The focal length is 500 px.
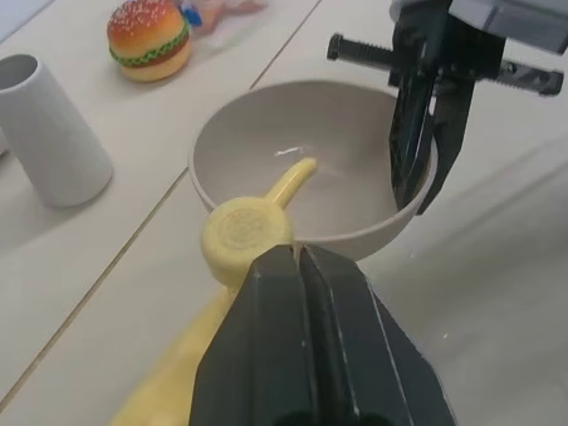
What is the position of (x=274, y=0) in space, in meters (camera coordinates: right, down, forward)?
(-0.013, -0.273, 0.642)

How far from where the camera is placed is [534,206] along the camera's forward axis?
1.375 feet

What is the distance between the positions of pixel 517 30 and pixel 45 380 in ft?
1.225

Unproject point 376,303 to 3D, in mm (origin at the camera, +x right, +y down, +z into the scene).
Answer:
(13, 13, 73)

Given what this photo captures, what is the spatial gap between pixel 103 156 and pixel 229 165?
0.250 metres

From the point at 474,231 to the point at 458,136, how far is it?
0.168 meters

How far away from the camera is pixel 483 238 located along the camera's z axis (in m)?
0.405

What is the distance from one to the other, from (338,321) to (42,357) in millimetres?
378

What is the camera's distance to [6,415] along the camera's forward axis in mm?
350

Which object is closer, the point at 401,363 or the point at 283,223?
the point at 401,363

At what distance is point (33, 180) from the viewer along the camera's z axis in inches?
16.81

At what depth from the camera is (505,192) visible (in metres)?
0.428

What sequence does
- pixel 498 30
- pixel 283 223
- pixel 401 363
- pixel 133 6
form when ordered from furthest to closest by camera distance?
pixel 133 6
pixel 498 30
pixel 283 223
pixel 401 363

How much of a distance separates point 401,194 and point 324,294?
7.47 inches

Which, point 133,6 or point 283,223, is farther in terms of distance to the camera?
point 133,6

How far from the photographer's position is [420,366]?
0.210ft

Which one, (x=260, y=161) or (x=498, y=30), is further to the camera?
(x=260, y=161)

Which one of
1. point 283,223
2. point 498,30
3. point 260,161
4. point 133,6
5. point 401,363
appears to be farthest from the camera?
point 133,6

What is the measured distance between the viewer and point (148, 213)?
452 mm

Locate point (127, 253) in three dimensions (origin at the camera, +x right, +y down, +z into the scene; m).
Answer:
(-0.137, 0.035, 0.426)

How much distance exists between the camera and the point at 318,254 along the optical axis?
8.7cm

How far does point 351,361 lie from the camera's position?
6.1cm

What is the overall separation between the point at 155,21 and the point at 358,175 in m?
0.357
